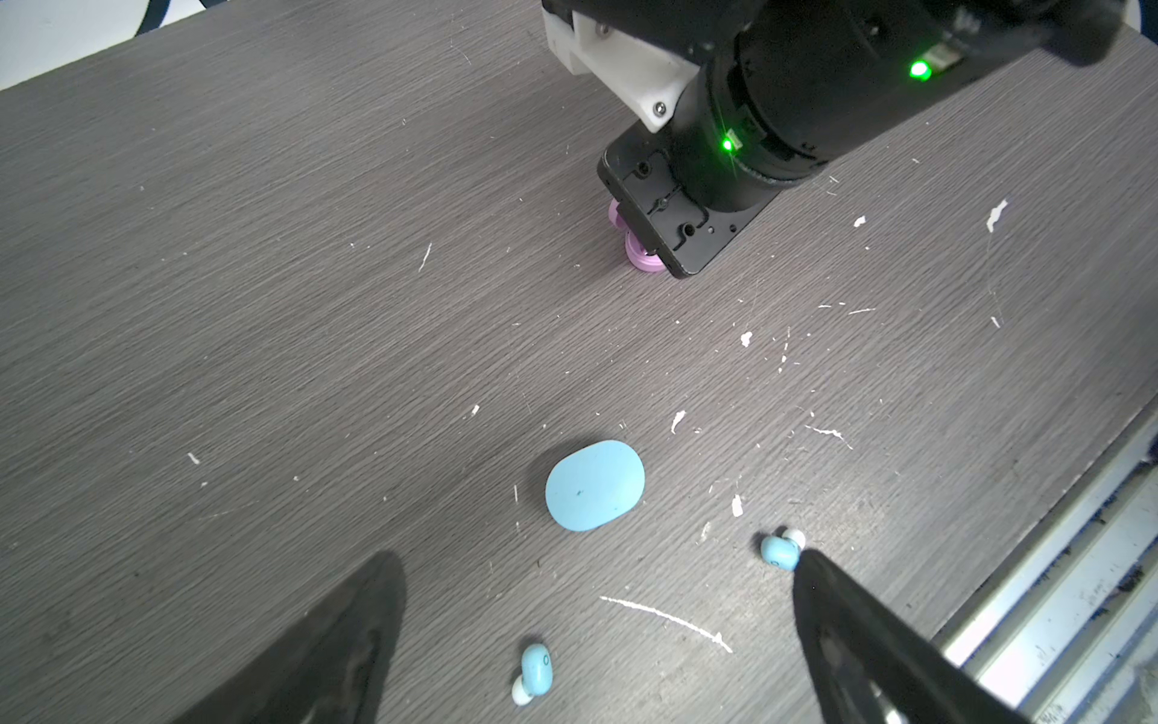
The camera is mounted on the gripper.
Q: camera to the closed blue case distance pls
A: 228 millimetres
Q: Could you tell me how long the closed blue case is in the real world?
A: 59 millimetres
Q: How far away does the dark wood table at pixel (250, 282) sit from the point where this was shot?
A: 294 millimetres
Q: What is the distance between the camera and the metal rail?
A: 241 millimetres
